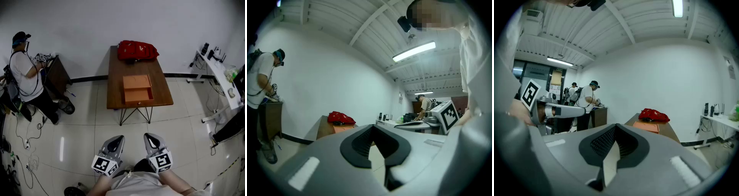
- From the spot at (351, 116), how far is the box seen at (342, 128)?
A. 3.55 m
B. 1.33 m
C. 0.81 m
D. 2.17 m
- C
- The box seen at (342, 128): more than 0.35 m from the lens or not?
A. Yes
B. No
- A
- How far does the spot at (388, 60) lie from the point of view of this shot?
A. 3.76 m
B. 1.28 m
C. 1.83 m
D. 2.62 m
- C
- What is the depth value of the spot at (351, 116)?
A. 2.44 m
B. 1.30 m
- B
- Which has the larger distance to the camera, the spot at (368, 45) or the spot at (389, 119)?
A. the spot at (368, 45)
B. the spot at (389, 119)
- B
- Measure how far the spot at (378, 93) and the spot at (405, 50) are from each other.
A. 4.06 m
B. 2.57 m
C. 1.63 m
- C
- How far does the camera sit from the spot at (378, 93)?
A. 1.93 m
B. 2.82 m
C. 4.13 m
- A
